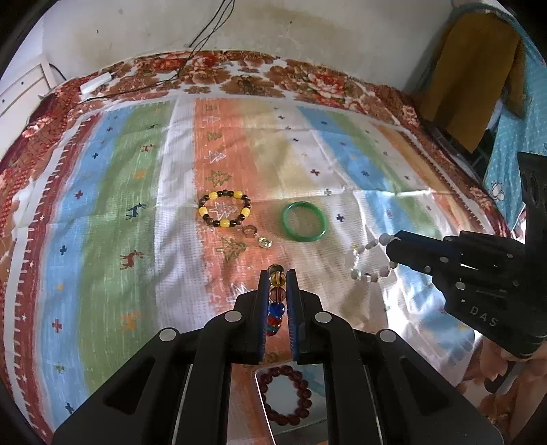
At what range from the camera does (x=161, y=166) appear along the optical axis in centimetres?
32.7

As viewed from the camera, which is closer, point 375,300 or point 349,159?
point 375,300

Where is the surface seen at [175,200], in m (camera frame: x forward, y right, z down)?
(0.296, -0.157, -0.040)

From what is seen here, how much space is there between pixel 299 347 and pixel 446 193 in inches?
31.64

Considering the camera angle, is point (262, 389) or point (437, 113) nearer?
point (262, 389)

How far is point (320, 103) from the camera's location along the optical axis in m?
0.681

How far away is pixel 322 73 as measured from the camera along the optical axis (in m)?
0.764

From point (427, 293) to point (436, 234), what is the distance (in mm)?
186

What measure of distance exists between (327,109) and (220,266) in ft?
2.206

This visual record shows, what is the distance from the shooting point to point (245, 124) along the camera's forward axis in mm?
462

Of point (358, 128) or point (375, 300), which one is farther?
point (358, 128)

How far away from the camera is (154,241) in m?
0.249

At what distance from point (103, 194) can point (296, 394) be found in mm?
408

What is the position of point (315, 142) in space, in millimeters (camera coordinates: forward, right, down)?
(483, 94, -205)

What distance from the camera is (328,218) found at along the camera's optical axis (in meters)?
0.348

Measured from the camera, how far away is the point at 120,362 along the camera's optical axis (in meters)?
0.145

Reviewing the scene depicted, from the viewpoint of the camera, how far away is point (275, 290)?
119 mm

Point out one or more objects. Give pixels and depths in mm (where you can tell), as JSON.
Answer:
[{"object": "dark red beaded bracelet", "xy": [285, 393]}, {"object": "shiny metal tray", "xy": [263, 403]}, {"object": "small gold-coloured trinket", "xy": [265, 243], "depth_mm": 293}, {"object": "smooth green jade-like bangle", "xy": [304, 221]}, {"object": "brownish ring", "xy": [249, 232]}]
